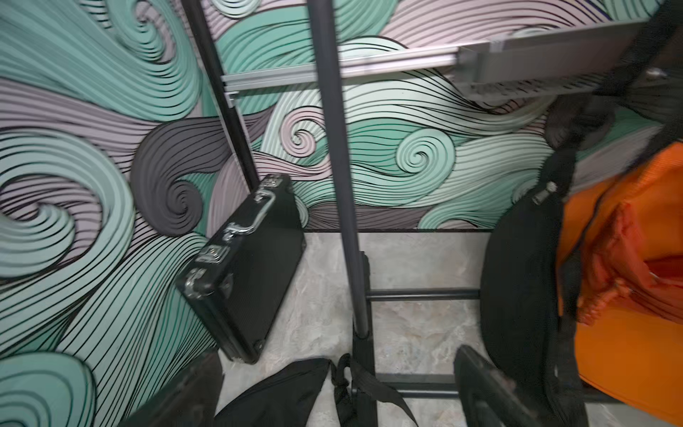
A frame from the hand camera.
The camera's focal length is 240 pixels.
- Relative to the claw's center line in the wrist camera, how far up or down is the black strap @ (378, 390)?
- 0.280m down
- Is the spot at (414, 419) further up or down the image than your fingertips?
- down
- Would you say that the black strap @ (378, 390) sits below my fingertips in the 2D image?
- yes
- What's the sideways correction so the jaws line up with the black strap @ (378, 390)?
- 0.060m right
